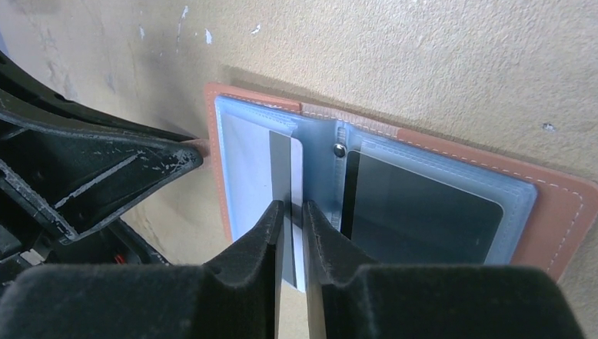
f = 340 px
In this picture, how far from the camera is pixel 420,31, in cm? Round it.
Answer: 10 centimetres.
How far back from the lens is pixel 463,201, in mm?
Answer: 105 millimetres.
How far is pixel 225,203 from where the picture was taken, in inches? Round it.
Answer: 8 inches.
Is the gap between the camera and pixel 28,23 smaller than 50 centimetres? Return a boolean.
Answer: True
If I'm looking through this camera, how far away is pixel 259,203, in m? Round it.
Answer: 0.17 metres.
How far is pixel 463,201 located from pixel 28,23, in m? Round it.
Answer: 0.46 metres.
